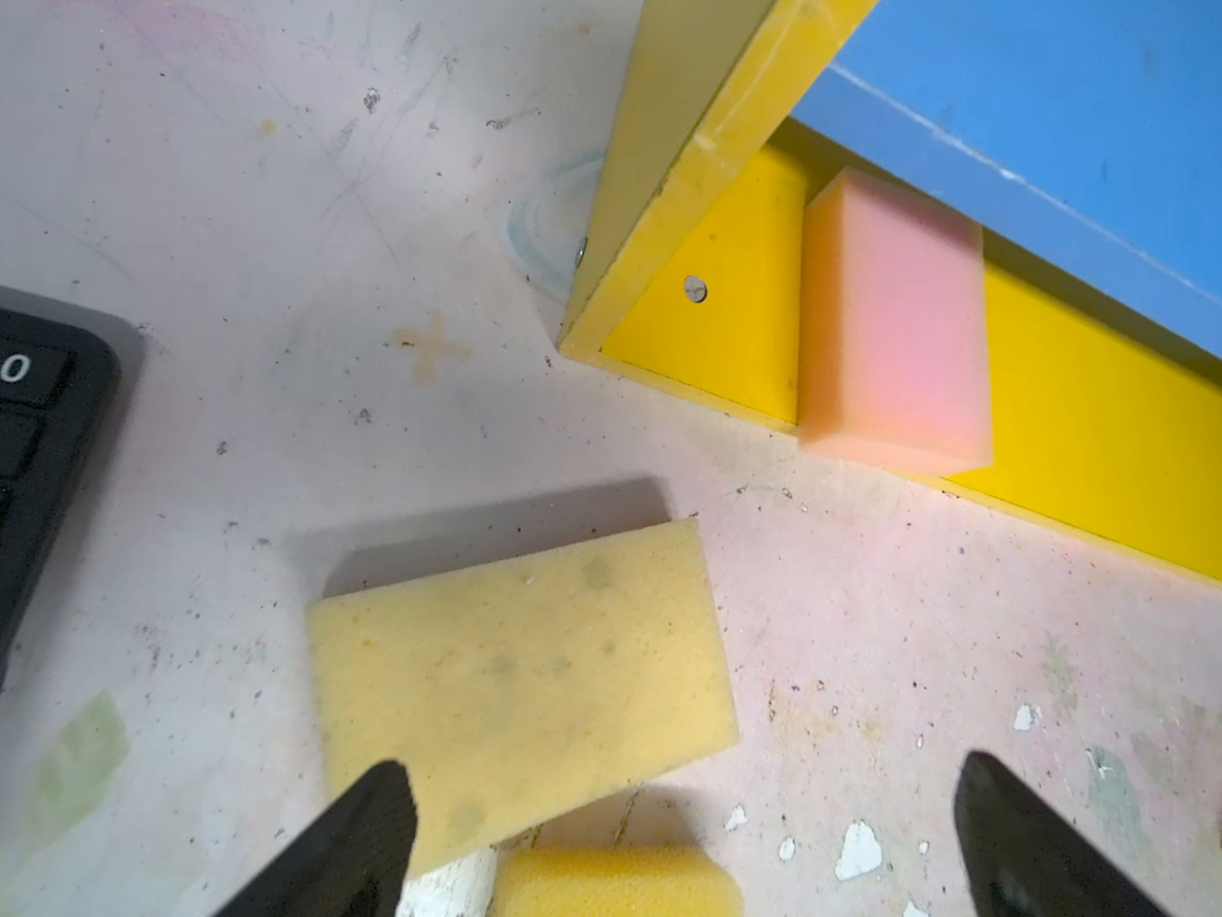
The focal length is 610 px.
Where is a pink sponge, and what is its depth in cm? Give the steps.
Pixel: (894, 327)
Endpoints: (800, 320), (986, 325)
Size in the image = sqrt((986 - 800)^2 + (325 - 320)^2) = 186 px
Physical size: about 7.4 cm
Distance = focal length * physical size / size in the image = 610 * 7.4 / 186 = 24.3 cm
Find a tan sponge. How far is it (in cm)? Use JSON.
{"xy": [519, 664], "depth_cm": 17.4}
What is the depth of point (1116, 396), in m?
0.32
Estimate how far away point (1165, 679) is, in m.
0.31
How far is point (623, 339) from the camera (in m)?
0.21
